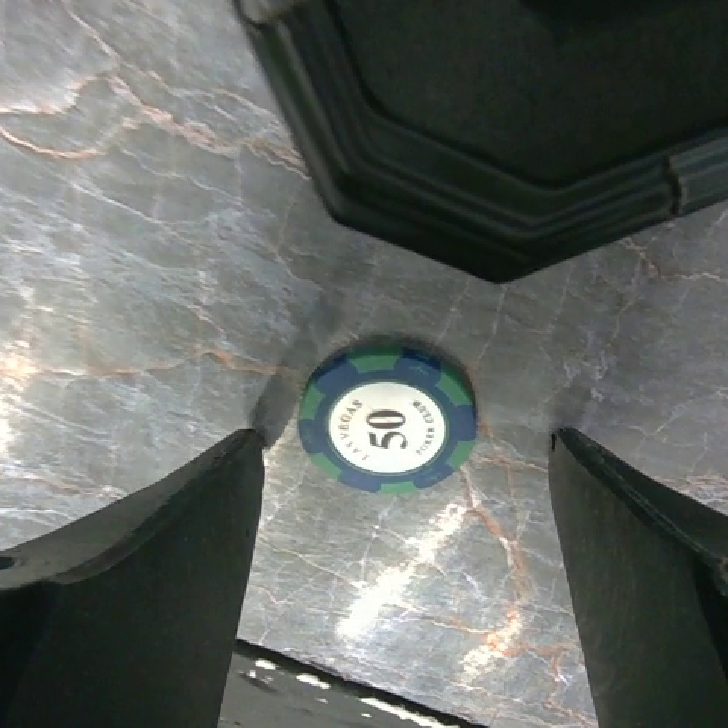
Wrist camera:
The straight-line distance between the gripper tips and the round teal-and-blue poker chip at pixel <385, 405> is 1.1 centimetres.
